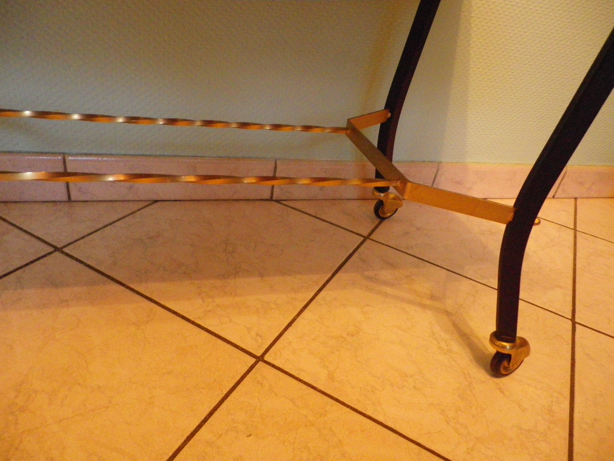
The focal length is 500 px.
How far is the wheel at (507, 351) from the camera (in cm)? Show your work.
Edges: (495, 331), (495, 376)
Actual span ≈ 5.1 cm
Span in pixels = 376 - 331 = 45 px
Depth = focal length * actual span / span in pixels = 500 * 5.1 / 45 = 56.7 cm
